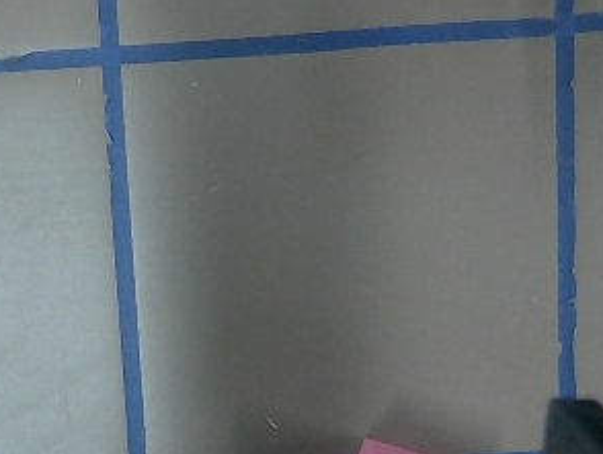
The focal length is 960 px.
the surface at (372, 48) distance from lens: 505 mm
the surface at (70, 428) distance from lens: 517 mm
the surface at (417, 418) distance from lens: 542 mm
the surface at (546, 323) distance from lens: 543 mm
